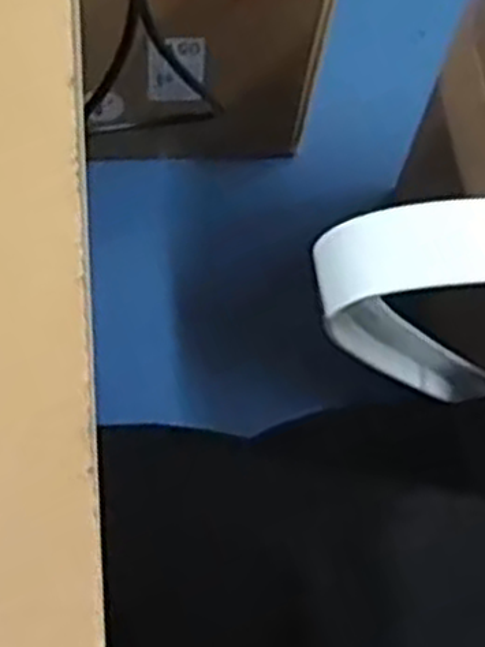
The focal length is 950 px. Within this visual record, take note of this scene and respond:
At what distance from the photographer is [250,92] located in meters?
1.151

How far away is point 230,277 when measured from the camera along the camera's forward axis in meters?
1.157

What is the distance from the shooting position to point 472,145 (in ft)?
2.845

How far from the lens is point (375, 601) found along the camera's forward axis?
1.432 feet

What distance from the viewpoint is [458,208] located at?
1.575ft

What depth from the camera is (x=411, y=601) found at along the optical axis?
43.8 cm

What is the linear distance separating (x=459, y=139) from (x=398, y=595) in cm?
56.1

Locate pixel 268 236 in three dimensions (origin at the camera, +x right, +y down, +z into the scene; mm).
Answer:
(33, -111, 1203)

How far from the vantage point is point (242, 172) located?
122.4cm

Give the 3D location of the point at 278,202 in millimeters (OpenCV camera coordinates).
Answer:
(47, -159, 1239)

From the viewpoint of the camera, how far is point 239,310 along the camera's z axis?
3.789ft

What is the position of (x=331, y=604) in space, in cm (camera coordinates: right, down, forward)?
(3.6, 11.6, 43.6)

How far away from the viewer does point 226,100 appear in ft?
3.749
